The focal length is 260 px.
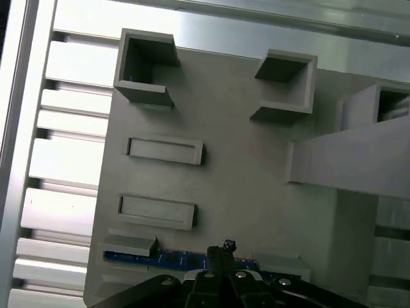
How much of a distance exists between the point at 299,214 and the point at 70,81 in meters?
0.208

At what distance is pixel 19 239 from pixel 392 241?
0.297 metres

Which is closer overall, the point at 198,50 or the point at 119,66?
the point at 119,66

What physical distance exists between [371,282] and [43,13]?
1.120 feet

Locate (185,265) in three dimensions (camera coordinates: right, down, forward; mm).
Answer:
(-13, 72, 169)

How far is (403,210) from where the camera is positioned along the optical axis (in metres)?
0.204

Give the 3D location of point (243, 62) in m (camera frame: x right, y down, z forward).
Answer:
(0.031, -0.074, 0.196)

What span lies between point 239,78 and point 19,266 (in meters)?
0.225

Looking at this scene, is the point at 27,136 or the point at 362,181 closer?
the point at 362,181

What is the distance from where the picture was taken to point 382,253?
0.202 metres

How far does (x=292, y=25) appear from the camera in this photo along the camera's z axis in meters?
0.206

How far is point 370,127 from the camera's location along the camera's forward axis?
4.19 inches

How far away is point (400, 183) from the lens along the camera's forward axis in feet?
0.288

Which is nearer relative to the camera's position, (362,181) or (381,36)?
(362,181)

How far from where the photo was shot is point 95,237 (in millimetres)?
192

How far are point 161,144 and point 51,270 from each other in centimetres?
13.3

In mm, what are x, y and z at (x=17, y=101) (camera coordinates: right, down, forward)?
(-149, -44, 200)

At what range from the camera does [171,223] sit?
18.1 centimetres

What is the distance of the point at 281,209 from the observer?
0.638 feet

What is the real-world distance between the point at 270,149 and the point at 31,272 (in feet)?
0.684

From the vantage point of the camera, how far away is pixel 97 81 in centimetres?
20.1

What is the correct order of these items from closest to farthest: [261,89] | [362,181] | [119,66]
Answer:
[362,181] < [119,66] < [261,89]

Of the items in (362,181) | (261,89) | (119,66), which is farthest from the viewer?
(261,89)
